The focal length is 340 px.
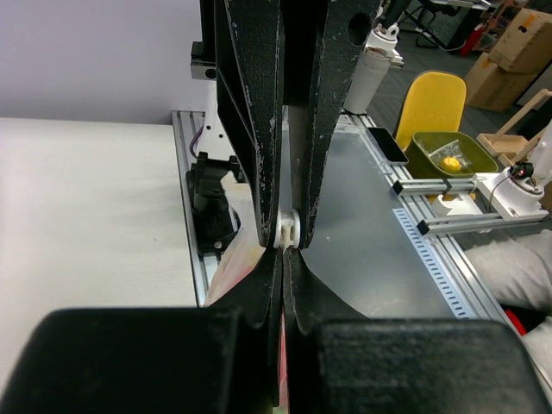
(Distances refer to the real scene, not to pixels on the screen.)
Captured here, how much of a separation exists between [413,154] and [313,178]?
152.1cm

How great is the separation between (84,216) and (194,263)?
0.667ft

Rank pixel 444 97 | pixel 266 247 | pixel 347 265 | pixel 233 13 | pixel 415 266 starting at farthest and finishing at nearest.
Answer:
pixel 444 97 → pixel 415 266 → pixel 347 265 → pixel 266 247 → pixel 233 13

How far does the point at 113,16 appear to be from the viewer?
2.024ft

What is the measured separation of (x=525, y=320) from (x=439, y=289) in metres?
0.393

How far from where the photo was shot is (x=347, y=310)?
0.080m

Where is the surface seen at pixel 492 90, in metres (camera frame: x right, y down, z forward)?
(2.218, -1.231, 3.492)

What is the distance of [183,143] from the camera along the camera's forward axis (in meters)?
0.749

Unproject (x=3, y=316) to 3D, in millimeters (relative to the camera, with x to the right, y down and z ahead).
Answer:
(-365, 144, 440)

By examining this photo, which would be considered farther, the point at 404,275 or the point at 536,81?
the point at 536,81

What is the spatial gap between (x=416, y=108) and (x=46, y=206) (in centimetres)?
150.6

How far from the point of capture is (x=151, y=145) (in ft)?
2.360

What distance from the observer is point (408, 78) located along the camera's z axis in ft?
12.017

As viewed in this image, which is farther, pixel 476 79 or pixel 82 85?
pixel 476 79

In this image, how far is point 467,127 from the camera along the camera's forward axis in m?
3.216

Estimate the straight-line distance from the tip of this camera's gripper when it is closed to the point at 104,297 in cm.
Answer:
44.3

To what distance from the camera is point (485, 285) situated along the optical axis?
0.718 metres

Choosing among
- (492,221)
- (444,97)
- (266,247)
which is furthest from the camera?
(444,97)

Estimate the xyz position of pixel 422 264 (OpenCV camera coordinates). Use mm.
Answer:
(299, 120, 708)

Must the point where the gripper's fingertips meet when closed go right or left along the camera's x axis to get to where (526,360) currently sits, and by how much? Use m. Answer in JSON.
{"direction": "right", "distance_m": 0.022}

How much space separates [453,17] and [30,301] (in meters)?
5.388

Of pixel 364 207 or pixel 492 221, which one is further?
pixel 492 221

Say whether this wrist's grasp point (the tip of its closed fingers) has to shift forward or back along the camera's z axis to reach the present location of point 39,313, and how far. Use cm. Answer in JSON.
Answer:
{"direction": "forward", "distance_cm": 30.4}

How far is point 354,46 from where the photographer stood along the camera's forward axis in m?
0.114

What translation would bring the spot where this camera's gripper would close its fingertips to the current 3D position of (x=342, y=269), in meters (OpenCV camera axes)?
(0.118, 0.099, 0.494)

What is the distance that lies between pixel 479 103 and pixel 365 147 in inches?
134.40

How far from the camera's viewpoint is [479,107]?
3.635 meters
